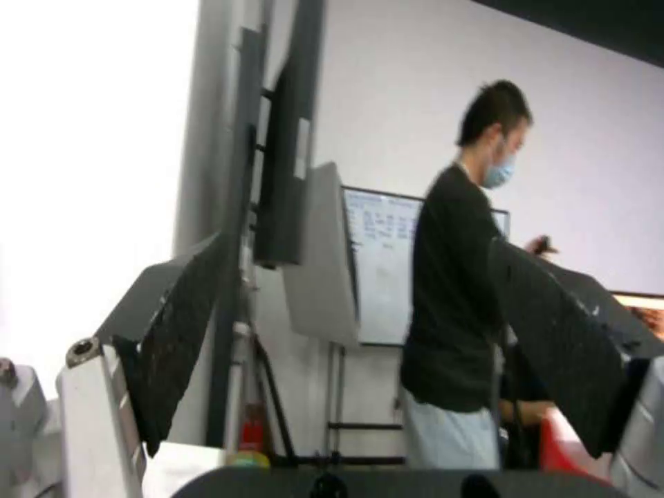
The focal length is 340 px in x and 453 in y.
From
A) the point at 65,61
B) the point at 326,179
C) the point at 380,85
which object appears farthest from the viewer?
the point at 380,85

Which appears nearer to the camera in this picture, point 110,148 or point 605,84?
point 110,148

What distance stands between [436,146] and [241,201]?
2590 mm

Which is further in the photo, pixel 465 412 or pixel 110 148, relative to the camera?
pixel 465 412

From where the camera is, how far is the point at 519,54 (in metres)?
3.178

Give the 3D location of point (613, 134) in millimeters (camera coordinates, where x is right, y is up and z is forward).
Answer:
(2747, 847, 3215)

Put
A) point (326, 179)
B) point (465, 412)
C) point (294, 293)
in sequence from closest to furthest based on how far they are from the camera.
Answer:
point (465, 412) → point (326, 179) → point (294, 293)

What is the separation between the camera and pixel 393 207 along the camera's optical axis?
8.817 ft

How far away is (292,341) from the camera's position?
298.8cm

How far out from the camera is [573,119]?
3191 mm

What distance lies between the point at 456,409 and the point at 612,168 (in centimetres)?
329.1

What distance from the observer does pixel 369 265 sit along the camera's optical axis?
8.724 ft

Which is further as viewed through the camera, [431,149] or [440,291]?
[431,149]

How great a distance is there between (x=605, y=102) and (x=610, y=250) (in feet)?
3.558

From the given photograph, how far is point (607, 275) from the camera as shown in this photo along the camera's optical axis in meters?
3.119

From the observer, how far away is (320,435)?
117.22 inches

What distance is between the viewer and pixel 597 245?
10.298ft

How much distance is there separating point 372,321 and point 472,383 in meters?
1.577

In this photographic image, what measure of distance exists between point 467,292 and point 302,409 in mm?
2226

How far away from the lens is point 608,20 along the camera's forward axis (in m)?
3.080

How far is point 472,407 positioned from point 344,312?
789 millimetres

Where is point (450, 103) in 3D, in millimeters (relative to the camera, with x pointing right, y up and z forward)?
(1088, 1001, 3027)

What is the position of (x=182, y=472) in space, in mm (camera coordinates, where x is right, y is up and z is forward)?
(-220, -247, 493)
